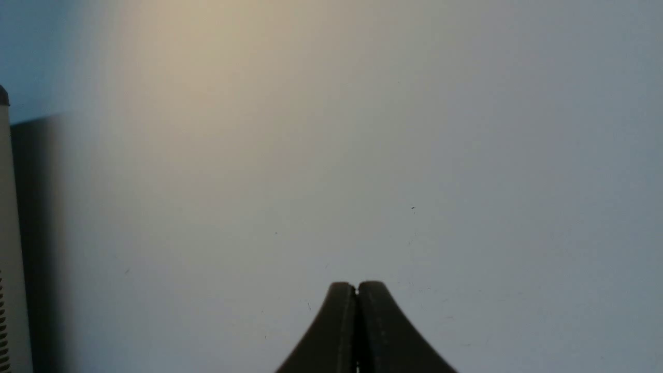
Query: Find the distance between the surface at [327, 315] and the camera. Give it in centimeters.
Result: ~9.6 cm.
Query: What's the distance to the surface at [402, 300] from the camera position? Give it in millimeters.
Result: ~292 mm.
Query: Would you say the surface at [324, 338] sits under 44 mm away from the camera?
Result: No.
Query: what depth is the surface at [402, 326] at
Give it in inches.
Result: ~3.5 in.
